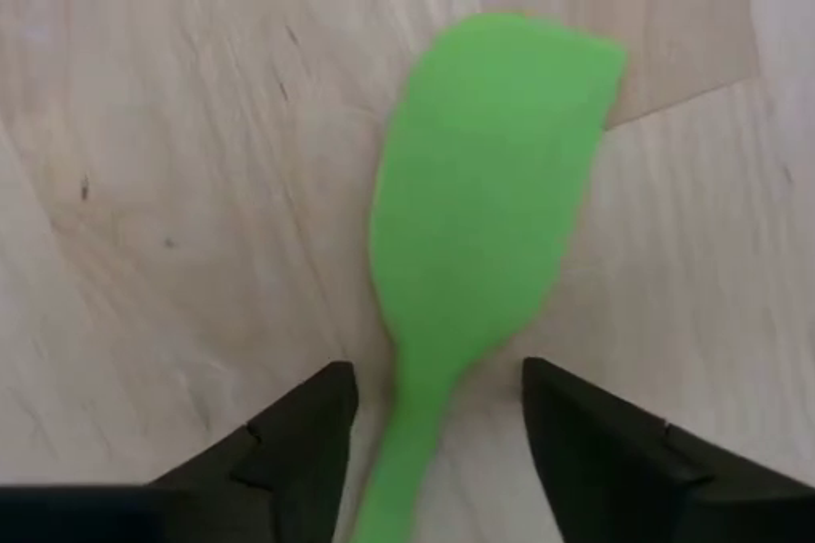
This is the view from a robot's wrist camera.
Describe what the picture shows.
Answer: A green spatula lies on a light wooden surface between the two black fingers of a gripper.
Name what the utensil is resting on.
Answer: A light wooden surface
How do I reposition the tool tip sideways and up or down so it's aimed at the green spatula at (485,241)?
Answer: right by 0.7 centimetres, up by 3.3 centimetres
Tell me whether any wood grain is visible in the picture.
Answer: Yes, wood grain is visible.
